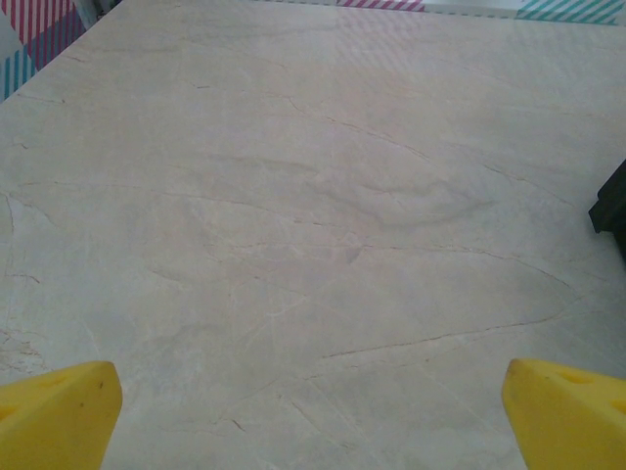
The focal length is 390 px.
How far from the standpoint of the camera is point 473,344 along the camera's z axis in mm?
157

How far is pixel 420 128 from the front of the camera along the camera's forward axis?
0.25 meters

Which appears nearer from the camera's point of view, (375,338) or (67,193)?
(375,338)

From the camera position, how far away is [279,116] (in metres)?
0.26

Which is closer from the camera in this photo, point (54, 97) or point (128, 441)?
point (128, 441)

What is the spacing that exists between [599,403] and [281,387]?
0.10m

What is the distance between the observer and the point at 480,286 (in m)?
0.17

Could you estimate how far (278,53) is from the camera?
1.012ft

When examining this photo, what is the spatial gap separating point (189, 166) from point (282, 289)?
101 millimetres

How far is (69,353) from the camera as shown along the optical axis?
0.508 ft

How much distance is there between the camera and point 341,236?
0.19 m

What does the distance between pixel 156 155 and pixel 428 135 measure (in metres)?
0.17

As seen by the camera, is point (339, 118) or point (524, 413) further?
point (339, 118)

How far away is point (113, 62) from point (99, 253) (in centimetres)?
19.3

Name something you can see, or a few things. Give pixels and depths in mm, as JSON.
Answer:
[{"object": "black bin", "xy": [611, 206], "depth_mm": 184}]

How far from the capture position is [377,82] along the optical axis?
280 mm

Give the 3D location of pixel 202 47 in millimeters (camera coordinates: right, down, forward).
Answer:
(-87, -156, 316)

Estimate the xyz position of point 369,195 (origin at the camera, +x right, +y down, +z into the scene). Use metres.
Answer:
(0.034, -0.022, 0.210)
